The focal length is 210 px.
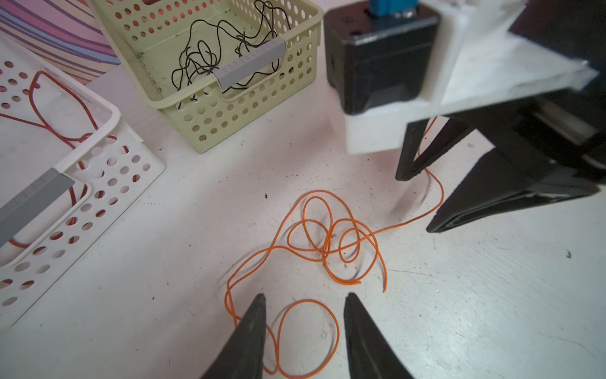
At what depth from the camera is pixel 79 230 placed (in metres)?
0.20

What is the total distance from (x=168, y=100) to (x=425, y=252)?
26.8cm

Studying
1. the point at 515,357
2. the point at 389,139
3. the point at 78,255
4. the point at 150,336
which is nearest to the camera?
the point at 389,139

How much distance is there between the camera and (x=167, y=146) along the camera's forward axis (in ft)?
0.91

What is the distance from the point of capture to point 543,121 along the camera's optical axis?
90 millimetres

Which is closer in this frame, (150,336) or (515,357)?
(515,357)

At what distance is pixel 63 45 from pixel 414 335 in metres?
0.60

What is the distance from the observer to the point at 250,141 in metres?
0.27

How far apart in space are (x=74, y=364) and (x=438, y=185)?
0.37 m

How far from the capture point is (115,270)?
0.692 ft

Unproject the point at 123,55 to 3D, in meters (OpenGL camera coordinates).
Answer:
(-0.202, 0.135, -0.235)

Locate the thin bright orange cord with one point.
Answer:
(327, 249)

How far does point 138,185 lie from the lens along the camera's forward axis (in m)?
0.23

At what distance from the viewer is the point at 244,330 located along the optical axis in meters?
0.07

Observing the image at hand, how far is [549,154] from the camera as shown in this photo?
86 mm

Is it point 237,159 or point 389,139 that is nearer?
point 389,139

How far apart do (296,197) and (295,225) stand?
0.110 feet

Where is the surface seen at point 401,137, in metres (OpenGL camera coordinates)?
(0.038, 0.018, -0.084)
